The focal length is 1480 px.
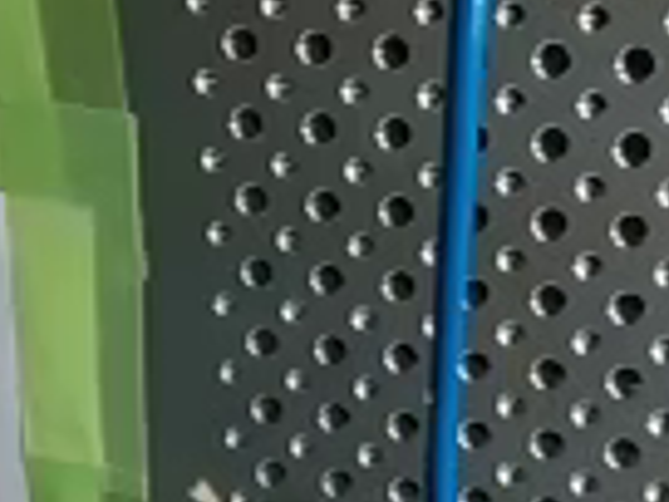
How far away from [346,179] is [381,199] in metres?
0.01

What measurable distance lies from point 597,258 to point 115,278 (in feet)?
0.45

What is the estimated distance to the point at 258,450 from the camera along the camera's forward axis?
0.42 metres

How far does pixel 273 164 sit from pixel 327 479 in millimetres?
90

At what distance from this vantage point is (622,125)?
349mm

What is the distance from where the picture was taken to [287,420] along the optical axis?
410 mm

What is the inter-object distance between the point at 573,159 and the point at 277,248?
84 mm

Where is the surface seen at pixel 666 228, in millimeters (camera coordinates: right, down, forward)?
(80, -6, 353)

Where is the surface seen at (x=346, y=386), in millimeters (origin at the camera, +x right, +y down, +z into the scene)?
(3, 36, 399)

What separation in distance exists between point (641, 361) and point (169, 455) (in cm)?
14.3

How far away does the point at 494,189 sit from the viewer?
14.43 inches

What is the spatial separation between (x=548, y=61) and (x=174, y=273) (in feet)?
0.39

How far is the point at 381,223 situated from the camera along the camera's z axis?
0.38 metres

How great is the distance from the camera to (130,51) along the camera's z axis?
39.2cm

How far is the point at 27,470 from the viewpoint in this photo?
0.45 m

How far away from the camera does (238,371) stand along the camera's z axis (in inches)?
16.31

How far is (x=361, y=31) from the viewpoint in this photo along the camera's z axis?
1.203 ft

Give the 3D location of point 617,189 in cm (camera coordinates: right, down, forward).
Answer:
(6.8, -1.5, 35.4)
